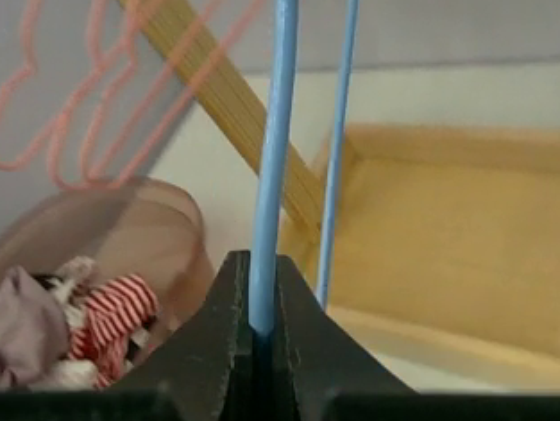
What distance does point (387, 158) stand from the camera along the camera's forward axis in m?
0.79

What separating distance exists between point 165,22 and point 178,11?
16mm

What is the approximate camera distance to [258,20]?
0.95m

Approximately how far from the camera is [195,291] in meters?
0.72

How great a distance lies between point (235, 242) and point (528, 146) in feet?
1.17

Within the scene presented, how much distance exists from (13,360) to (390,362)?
0.38 metres

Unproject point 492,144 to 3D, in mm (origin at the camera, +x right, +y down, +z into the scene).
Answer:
(210, -66, 692)

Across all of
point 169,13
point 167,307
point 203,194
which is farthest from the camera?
point 203,194

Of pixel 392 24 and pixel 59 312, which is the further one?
pixel 392 24

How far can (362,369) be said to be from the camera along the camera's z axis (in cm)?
8.6

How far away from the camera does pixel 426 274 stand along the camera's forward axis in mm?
679

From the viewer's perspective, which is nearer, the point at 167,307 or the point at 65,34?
the point at 167,307

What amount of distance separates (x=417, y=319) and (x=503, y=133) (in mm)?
200

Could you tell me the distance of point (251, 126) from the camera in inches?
25.78

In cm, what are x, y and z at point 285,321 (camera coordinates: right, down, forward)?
(0.1, 1.6, 10.4)

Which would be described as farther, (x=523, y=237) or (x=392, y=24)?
(x=392, y=24)

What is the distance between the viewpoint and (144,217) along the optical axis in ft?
2.83

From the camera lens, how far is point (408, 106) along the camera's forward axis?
2.771ft

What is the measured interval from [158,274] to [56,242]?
164 millimetres

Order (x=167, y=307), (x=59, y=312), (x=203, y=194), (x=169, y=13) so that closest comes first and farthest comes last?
(x=169, y=13)
(x=167, y=307)
(x=59, y=312)
(x=203, y=194)

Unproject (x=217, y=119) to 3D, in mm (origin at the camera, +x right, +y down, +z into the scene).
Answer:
(-57, -83, 631)

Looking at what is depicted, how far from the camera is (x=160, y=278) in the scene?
83.3 centimetres

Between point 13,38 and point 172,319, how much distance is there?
44.7 cm
